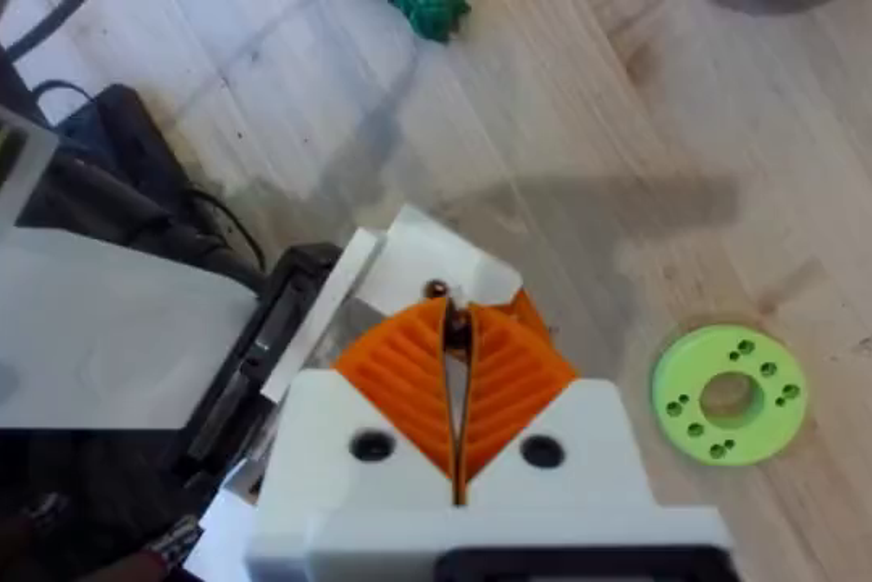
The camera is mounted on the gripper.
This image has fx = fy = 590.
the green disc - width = 9.0 centimetres
